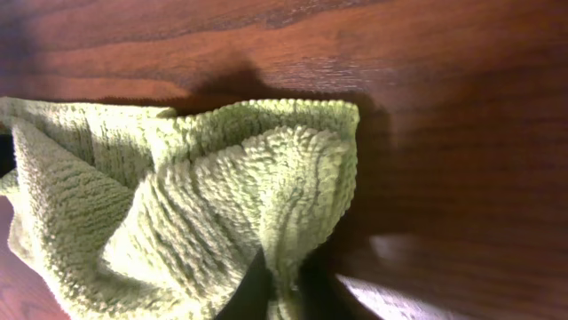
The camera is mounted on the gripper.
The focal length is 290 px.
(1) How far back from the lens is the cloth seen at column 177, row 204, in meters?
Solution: Its depth is about 0.102 m.
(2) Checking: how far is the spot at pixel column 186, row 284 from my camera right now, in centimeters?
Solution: About 10.5 cm.
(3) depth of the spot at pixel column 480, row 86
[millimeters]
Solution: Close to 64 mm.
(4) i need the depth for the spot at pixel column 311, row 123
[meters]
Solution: About 0.086 m.
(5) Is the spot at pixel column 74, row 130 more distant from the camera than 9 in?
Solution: no
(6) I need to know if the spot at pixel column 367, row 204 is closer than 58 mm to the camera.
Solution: no
